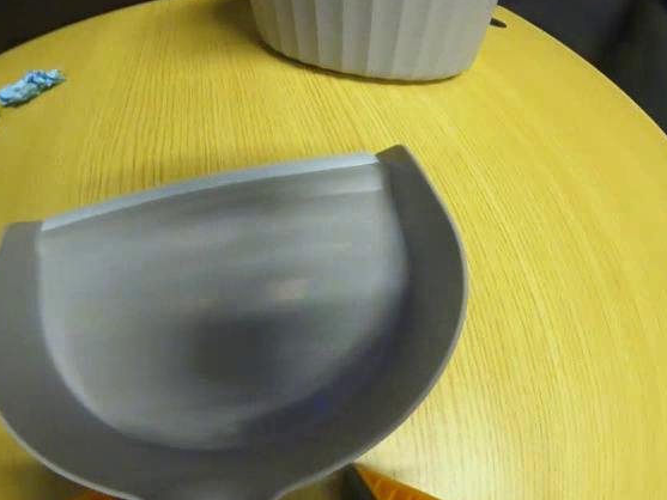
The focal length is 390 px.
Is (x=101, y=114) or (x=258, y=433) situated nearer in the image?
(x=258, y=433)

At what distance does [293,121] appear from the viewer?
0.218 m

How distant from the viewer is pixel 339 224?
172 mm

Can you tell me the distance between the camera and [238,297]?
0.495 ft

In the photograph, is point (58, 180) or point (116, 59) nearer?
point (58, 180)

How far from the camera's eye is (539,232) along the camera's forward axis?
191 mm

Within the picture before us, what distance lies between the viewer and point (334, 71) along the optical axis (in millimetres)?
255

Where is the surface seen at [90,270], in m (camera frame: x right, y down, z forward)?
(-0.109, 0.007, 0.148)

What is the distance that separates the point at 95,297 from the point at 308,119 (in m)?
0.164

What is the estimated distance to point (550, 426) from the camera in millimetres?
137

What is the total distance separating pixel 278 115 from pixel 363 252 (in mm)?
118

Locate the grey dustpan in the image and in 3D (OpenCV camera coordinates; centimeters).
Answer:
(225, 321), at (-4.3, 3.2, 14.5)

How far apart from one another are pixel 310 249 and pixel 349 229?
0.068ft

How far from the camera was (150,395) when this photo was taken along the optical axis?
0.412 feet

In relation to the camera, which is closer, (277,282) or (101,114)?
(277,282)

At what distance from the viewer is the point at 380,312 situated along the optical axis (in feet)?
0.502

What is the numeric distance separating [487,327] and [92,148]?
247 millimetres

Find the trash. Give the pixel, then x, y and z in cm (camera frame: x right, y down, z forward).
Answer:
(5, 99), at (-27.0, -17.7, 22.4)

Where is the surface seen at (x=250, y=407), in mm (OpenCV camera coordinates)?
(-29, 66, 129)
